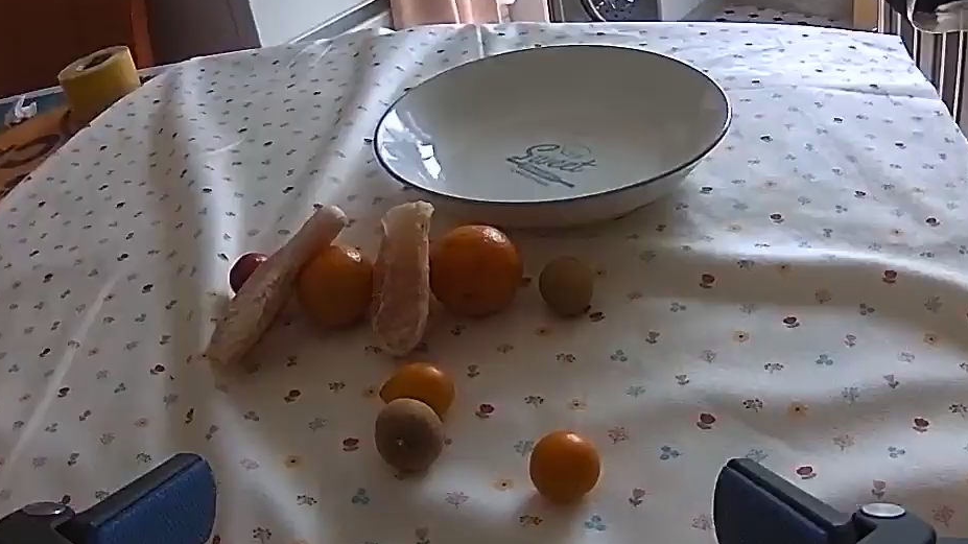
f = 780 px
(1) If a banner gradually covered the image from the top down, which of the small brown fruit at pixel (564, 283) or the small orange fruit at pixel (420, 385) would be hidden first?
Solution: the small brown fruit
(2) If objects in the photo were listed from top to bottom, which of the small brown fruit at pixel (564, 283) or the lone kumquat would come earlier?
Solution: the small brown fruit
